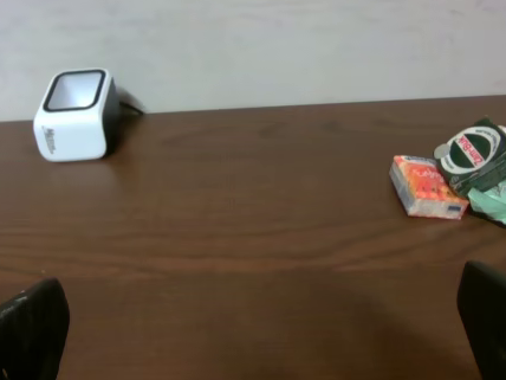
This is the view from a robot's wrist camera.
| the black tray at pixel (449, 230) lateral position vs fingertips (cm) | Not in this picture. |
| green-and-white pack pixel | (481, 159) |
| pixel of the small orange box | (425, 185) |
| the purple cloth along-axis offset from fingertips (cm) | Not in view. |
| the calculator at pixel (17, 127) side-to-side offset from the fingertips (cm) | Not in this picture. |
